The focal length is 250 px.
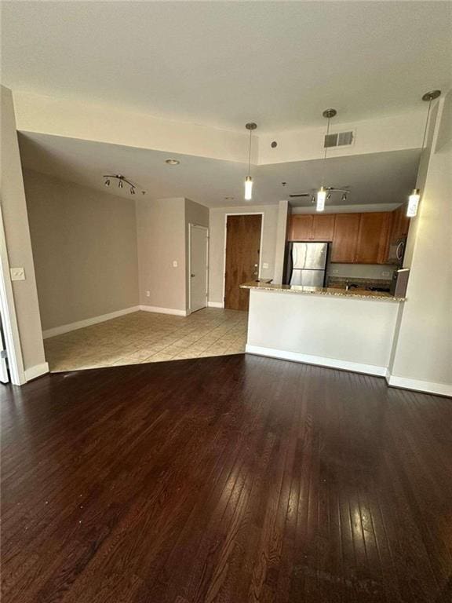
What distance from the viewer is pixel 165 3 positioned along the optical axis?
4.68ft

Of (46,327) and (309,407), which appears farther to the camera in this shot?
(46,327)

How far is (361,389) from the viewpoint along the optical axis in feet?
8.95

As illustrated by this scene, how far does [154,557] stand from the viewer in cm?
117

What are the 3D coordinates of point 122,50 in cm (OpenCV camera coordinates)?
(-75, -181, 177)

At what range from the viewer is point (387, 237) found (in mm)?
4852

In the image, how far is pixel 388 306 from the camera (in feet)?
9.47

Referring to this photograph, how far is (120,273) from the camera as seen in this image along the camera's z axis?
17.4 feet

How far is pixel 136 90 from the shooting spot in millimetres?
2195

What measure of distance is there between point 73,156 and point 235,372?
128 inches

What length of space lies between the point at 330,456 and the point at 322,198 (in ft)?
7.52

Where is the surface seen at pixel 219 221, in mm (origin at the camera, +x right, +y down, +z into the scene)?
(-162, -1936, 5977)

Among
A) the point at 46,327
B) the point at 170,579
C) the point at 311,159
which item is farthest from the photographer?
the point at 46,327

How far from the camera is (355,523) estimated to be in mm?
1353

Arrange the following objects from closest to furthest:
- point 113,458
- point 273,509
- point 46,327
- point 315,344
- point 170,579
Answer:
1. point 170,579
2. point 273,509
3. point 113,458
4. point 315,344
5. point 46,327

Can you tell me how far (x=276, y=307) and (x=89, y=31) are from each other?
3038 mm

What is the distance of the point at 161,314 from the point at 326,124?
4.49 meters

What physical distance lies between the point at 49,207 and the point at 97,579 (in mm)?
4429

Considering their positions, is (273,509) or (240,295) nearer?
(273,509)

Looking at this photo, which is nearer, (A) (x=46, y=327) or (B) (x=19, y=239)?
(B) (x=19, y=239)

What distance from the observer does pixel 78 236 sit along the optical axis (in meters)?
4.32

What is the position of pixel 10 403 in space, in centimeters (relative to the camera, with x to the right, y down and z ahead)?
(-202, 96, 230)

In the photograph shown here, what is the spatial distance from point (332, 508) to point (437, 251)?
8.24 ft
